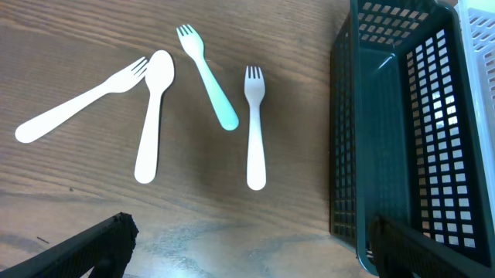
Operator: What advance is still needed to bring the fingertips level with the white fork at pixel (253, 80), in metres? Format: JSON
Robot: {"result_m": 0.252}
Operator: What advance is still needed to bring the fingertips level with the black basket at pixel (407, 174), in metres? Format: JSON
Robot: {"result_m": 0.192}
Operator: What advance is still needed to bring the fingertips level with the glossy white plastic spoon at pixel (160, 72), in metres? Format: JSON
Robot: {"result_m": 0.243}
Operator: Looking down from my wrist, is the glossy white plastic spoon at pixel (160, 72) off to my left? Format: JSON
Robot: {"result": true}
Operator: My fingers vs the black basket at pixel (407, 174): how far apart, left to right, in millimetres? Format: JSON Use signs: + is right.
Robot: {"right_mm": 200}
